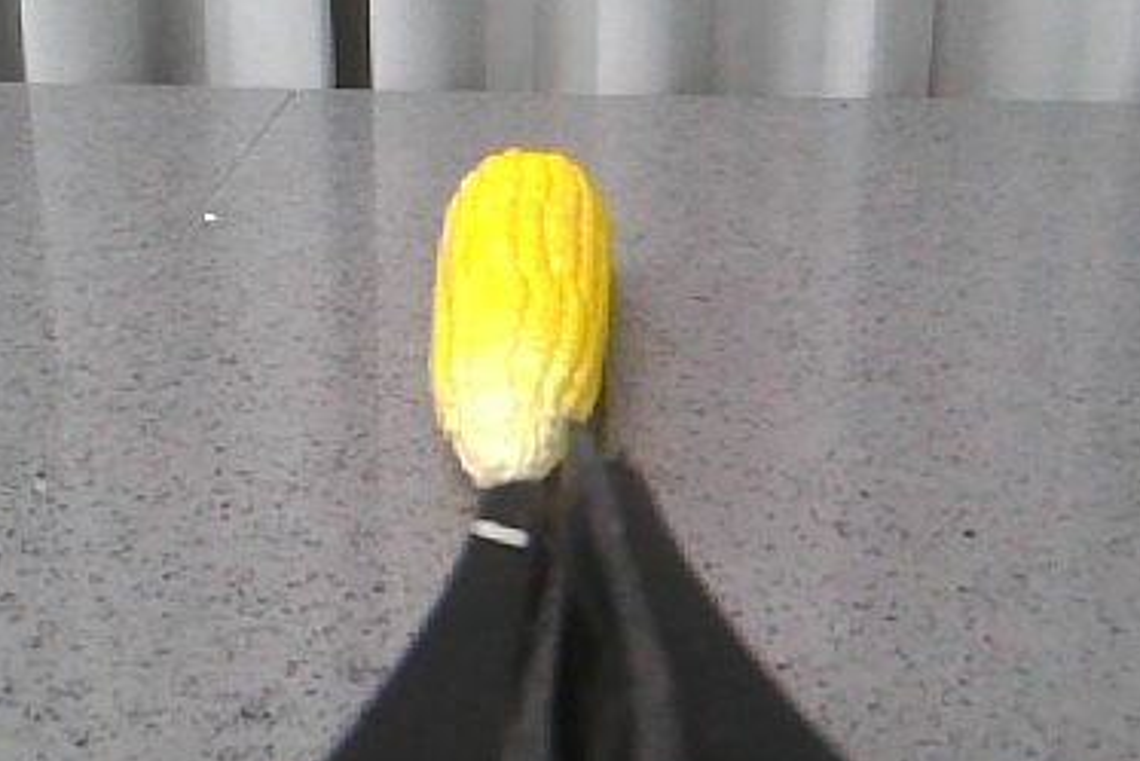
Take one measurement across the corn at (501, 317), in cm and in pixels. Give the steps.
Physical size ≈ 4.6 cm
Opposite edges: (435, 317), (609, 317)
Size in the image = 609 - 435 = 174 px
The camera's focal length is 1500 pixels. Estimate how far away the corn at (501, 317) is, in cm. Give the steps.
Distance = focal length * physical size / size in the image = 1500 * 4.6 / 174 = 39.7 cm
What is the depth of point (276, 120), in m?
0.704
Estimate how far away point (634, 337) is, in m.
0.460
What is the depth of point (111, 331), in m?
0.461
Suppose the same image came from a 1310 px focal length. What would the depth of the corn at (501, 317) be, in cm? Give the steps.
Distance = focal length * physical size / size in the image = 1310 * 4.6 / 174 = 34.6 cm
